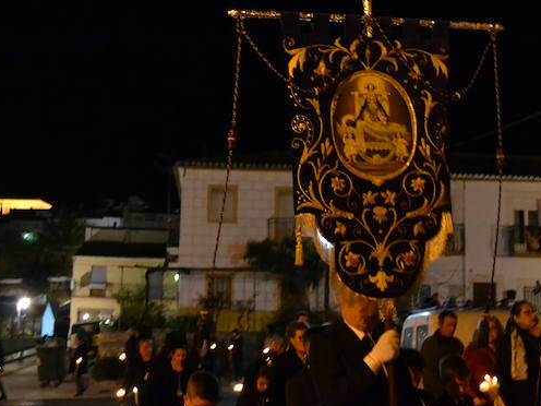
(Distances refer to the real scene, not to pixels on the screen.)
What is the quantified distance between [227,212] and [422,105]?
2445cm

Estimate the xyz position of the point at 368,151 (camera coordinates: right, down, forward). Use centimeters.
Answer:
(79, -42, 608)

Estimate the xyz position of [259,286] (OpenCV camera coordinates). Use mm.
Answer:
(-456, 3280, 29587)

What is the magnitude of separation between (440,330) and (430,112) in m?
2.88

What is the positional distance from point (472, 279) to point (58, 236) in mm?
28863

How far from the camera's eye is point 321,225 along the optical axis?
19.0ft

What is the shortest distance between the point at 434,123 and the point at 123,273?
33.1 meters

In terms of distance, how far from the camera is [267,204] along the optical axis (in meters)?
30.1

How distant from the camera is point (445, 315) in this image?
8.15 meters

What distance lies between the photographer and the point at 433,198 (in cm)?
603

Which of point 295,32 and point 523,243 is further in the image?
point 523,243

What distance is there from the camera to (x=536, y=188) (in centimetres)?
3065

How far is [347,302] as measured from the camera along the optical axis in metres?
4.28

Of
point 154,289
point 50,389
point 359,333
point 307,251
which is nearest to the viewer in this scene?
point 359,333

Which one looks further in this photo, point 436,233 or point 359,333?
point 436,233

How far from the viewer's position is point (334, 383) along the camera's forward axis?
3855 mm

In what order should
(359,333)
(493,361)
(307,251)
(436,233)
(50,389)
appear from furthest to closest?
(307,251), (50,389), (493,361), (436,233), (359,333)

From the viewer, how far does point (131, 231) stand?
140 ft

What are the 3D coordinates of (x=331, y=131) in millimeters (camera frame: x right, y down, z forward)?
(489, -578, 6070)

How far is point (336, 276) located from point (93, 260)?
3356 cm

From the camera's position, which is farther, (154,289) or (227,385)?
(154,289)

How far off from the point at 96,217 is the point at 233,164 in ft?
90.9

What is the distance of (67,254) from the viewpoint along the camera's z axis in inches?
1903
